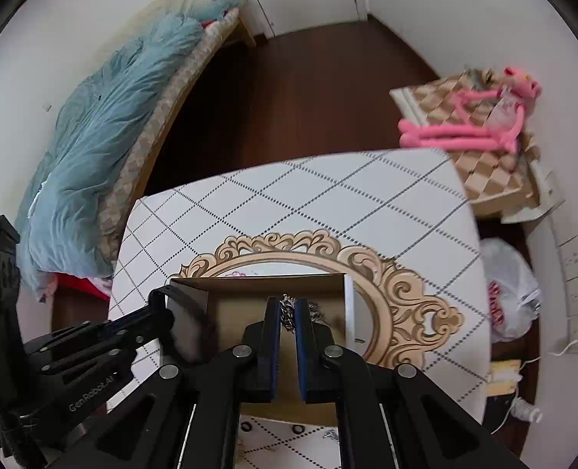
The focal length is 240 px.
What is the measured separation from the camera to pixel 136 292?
32.5 cm

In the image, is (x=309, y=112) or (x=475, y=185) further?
(x=309, y=112)

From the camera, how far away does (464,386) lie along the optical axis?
0.153 m

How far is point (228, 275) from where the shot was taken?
284mm

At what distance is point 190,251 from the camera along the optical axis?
31.8cm

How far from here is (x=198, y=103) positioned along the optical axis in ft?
4.565

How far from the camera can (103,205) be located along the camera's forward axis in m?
0.458

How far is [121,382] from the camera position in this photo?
84 mm

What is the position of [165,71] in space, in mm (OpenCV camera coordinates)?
(-443, -600, 626)

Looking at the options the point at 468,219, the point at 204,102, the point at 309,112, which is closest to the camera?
the point at 468,219

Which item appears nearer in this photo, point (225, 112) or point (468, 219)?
point (468, 219)

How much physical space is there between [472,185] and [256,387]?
2.022 ft

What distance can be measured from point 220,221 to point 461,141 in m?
0.611

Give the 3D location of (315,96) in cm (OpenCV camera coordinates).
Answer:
(13.4, -69.3, 104.5)

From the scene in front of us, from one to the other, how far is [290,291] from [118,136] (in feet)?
2.000

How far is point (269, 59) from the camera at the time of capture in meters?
1.386

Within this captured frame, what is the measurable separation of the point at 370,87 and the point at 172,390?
1.289 metres

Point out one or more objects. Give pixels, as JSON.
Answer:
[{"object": "chain", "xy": [287, 311]}]
